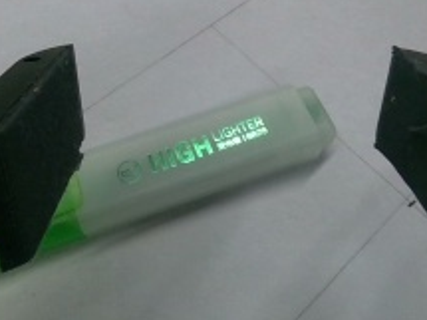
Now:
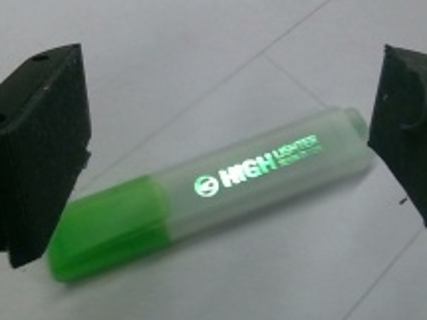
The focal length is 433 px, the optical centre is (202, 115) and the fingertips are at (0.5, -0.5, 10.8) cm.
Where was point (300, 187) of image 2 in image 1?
[243, 176]
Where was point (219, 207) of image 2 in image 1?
[142, 198]
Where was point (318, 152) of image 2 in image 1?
[263, 135]
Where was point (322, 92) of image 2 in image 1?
[275, 69]
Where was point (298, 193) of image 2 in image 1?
[241, 183]
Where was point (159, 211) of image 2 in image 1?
[73, 200]
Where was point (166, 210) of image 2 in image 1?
[79, 199]
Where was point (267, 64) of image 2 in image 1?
[216, 38]
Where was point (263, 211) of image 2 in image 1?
[199, 204]
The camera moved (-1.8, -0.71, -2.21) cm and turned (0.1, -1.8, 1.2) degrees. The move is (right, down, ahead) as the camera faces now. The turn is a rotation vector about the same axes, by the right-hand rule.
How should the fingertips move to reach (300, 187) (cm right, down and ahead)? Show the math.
Match in image 1: (243, 176)
Lens distortion: small
Corrected for the turn = (243, 176) rotated by (-0.1, 1.8, -1.2) degrees = (258, 176)
Parallax in x = 258 − 300 = -42 px
Pixels from centre = 258 − 202 = 56 px
Depth = (focal length × move right − pixels from centre × move ahead) ÷ parallax = (433 × (-1.8) − 56 × (-2.21)) ÷ (-42) = (-779.4 − (-123.76)) ÷ (-42) = -655.64 ÷ (-42) = 15.6 cm
Right of the camera = (x − centre x) × depth ÷ focal length = (300 − 202) × 15.6 ÷ 433 = 3.5 cm
Down from the camera = (y − centre y) × depth ÷ focal length = (187 − 115) × 15.6 ÷ 433 = 2.6 cm
From the fingertips = (right, down, depth) − fingertips = (3.5, 2.6, 15.6) − (0.5, -0.5, 10.8) = (3.0, 3.1, 4.8) cm
Would closing now pinch that exact spot? no
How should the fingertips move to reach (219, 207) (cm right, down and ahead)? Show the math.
Match in image 1: (142, 198)
Lens distortion: small
Corrected for the turn = (142, 198) rotated by (-0.1, 1.8, -1.2) degrees = (158, 200)
Parallax in x = 158 − 219 = -61 px
Pixels from centre = 158 − 202 = -44 px
Depth = (focal length × move right − pixels from centre × move ahead) ÷ parallax = (433 × (-1.8) − (-44) × (-2.21)) ÷ (-61) = (-779.4 − 97.24) ÷ (-61) = -876.64 ÷ (-61) = 14.4 cm
Right of the camera = (x − centre x) × depth ÷ focal length = (219 − 202) × 14.4 ÷ 433 = 0.6 cm
Down from the camera = (y − centre y) × depth ÷ focal length = (207 − 115) × 14.4 ÷ 433 = 3.1 cm
From the fingertips = (right, down, depth) − fingertips = (0.6, 3.1, 14.4) − (0.5, -0.5, 10.8) = (0.1, 3.6, 3.6) cm
Would closing now pinch that exact spot? no
